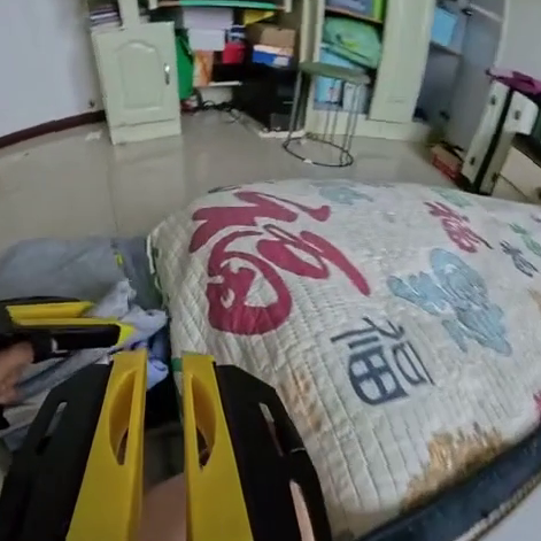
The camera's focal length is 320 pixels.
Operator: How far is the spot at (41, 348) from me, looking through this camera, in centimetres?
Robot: 19.3 cm
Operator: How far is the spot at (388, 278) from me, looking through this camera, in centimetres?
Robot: 33.7 cm
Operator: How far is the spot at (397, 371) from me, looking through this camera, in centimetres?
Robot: 24.8 cm
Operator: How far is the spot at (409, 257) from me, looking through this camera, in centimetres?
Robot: 37.7 cm
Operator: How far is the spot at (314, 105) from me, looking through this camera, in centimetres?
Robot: 212.4 cm
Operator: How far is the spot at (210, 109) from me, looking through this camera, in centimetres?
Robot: 239.0 cm
